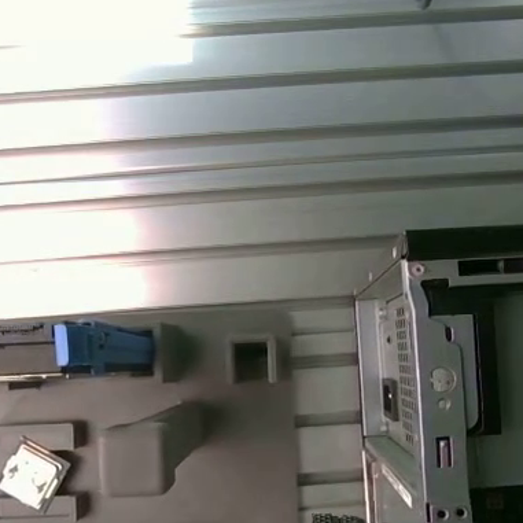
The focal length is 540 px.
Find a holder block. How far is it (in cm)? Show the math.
Position in the image: (137, 450)
Opposite edges: (145, 418), (168, 489)
Size in pixels = sqrt((168 - 145)^2 + (489 - 418)^2) = 75 px
True size ≈ 3.1 cm
Depth = focal length * true size / size in pixels = 540 * 3.1 / 75 = 22.3 cm
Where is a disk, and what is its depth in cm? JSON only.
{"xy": [106, 347], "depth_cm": 25.1}
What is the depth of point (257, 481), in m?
0.36
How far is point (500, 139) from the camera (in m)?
0.38
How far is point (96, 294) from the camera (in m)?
0.37
